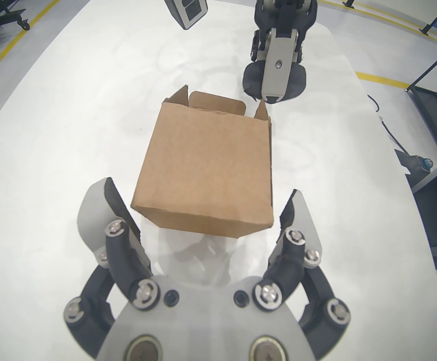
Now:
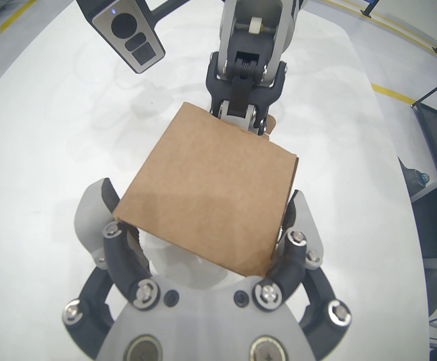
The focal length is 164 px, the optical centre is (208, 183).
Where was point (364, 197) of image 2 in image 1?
[364, 191]
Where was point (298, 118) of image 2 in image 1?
[288, 120]
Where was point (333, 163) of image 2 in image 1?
[328, 161]
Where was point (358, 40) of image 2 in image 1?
[344, 32]
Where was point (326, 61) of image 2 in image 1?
[311, 59]
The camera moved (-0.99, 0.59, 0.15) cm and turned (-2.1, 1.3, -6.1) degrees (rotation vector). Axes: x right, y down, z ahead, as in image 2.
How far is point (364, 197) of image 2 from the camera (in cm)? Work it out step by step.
Same point in image 1: (364, 191)
Lens distortion: too large to triangulate
Depth ≈ 20.7 cm
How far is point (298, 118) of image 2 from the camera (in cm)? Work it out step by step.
Same point in image 1: (288, 120)
Lens distortion: small
Corrected for the turn = (288, 120) rotated by (2.1, -1.3, 6.1) degrees = (291, 123)
Disparity in x = 291 - 298 = -7 px, too small to triangulate
Depth ≈ 23.4 cm
